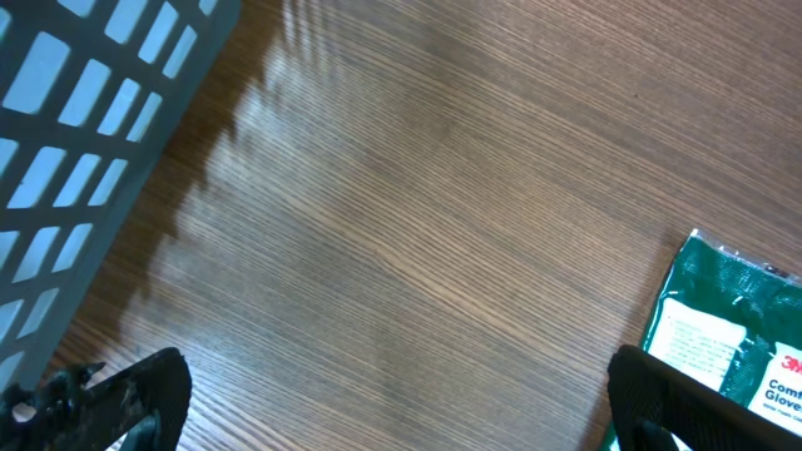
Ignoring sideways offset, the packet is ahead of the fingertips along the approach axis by 12.4 cm.
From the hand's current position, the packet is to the right.
